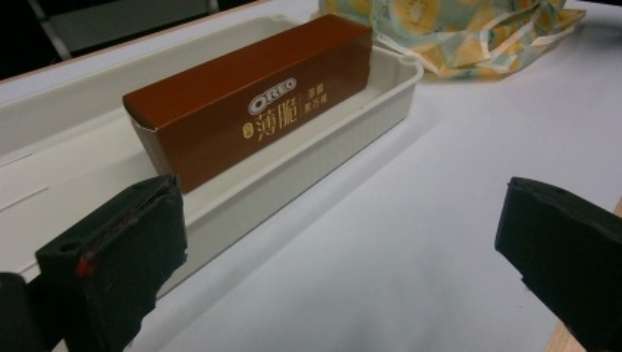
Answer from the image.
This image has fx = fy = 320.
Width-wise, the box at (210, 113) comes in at 6.9 cm.
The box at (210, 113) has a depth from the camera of 19.2 cm.
